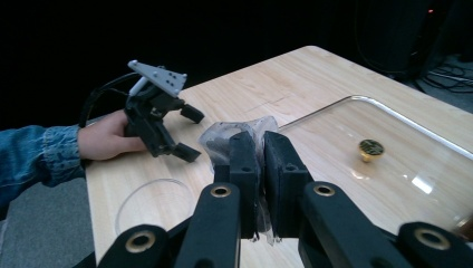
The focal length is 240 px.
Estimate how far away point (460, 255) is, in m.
0.050
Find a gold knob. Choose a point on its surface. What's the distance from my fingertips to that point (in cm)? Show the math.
Where the fingertips would meet: at (255, 148), depth ≈ 11.2 cm
Gold knob: at (372, 149), depth ≈ 33.4 cm
Forward = object depth - fingertip depth = 33.4 - 11.2 = 22.2 cm
Right of the fingertips ≈ 18.0 cm
Down from the fingertips ≈ 1.5 cm
Total distance = sqrt(forward^2 + right^2 + down^2) = sqrt(22.2^2 + 18.0^2 + 1.5^2) = 28.6 cm
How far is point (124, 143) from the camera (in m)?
0.376
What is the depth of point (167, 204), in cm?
33.0
